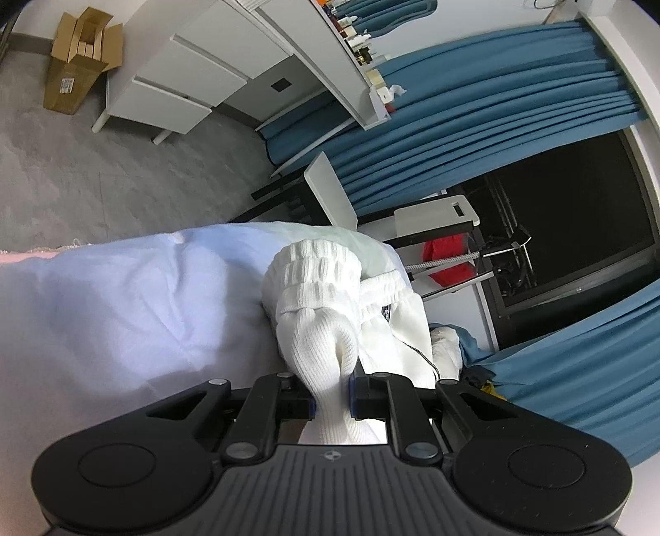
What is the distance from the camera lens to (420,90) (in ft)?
5.14

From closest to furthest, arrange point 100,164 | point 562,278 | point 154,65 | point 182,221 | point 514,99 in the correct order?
point 154,65 → point 100,164 → point 182,221 → point 514,99 → point 562,278

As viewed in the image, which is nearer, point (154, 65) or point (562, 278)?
point (154, 65)

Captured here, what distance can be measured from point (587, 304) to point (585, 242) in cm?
42.7

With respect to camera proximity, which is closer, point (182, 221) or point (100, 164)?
point (100, 164)

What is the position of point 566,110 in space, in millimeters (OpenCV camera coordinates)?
(1415, -1091, 1251)

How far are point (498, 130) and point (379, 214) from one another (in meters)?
0.91

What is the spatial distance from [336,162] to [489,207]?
3.386ft

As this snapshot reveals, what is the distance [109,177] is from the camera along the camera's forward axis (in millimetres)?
821

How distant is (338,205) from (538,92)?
150.7cm

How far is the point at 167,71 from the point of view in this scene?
671 mm

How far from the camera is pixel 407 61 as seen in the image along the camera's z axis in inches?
60.27

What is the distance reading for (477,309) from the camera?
69.08 inches

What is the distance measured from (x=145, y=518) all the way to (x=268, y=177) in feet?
6.66

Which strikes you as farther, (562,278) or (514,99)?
(562,278)

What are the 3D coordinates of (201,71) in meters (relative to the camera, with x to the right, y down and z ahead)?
(-0.444, -0.707, 0.749)

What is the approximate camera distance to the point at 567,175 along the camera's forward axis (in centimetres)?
152.6

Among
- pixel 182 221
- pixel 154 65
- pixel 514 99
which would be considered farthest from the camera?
pixel 514 99

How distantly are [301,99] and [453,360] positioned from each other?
1832 millimetres

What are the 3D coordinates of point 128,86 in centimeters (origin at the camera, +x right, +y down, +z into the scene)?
(-65.3, -63.0, 63.5)

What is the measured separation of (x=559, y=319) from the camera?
5.577 ft

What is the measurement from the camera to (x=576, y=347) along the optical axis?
1469 mm

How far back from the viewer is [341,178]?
1872mm
